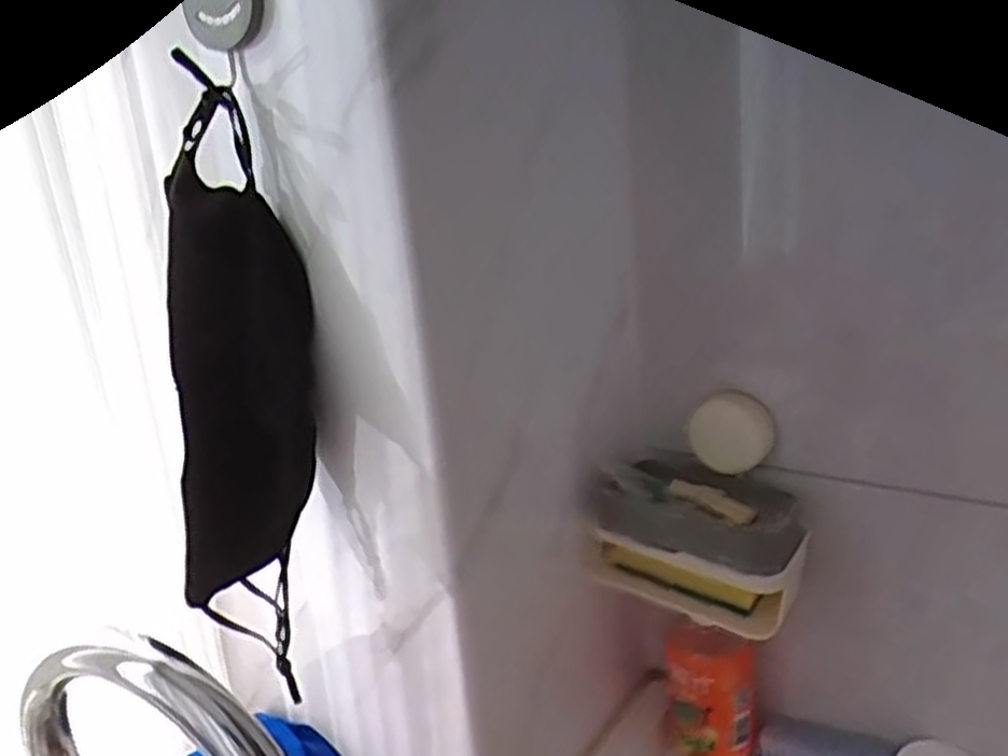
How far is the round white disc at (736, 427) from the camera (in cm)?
60.0
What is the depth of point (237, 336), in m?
0.46
